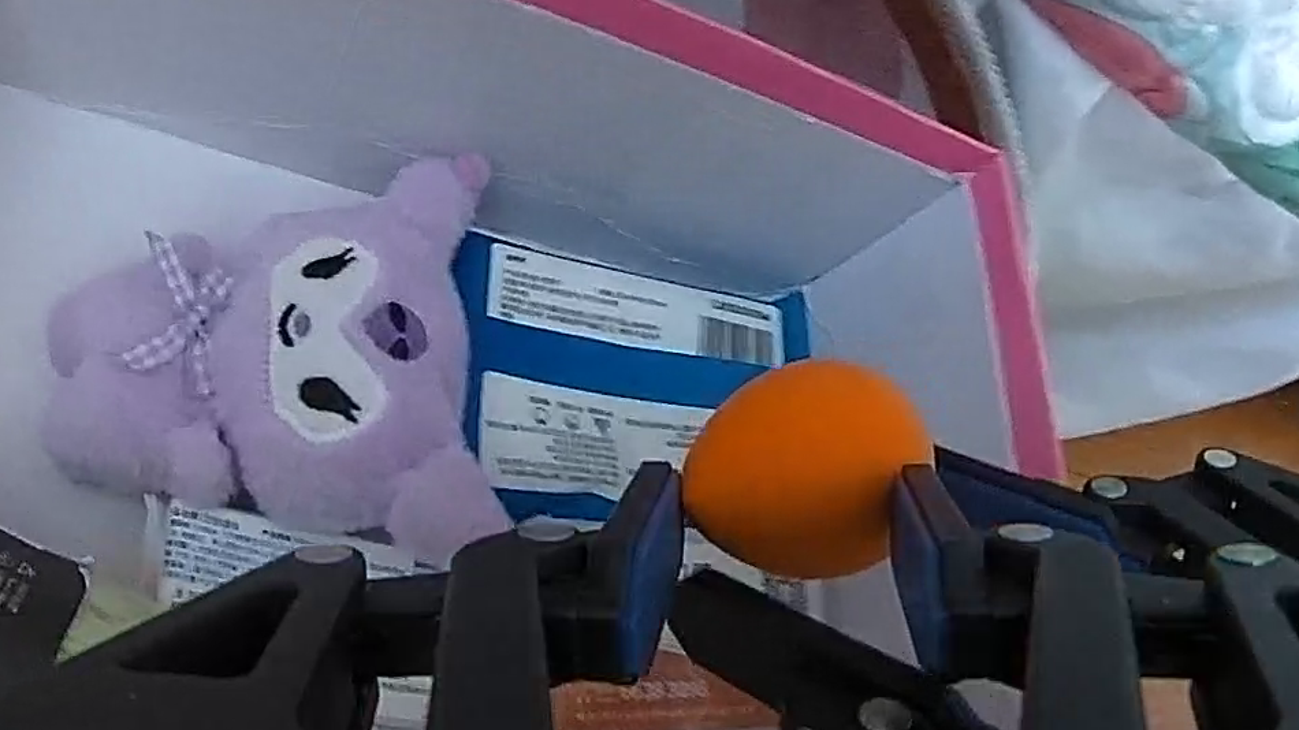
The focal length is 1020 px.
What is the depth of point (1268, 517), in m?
0.171
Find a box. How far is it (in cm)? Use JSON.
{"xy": [15, 21], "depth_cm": 19.0}
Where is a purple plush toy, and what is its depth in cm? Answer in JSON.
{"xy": [296, 365], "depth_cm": 19.3}
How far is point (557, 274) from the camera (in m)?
0.270
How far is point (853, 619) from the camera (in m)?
0.258
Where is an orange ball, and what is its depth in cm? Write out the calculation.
Location: (789, 477)
Endpoints: (758, 566), (853, 363)
Apparent size = √((853 − 758)² + (566 − 363)²) = 224 px
Real size ≈ 3.5 cm
Distance = focal length × real size / apparent size = 1020 × 3.5 / 224 = 15.9 cm
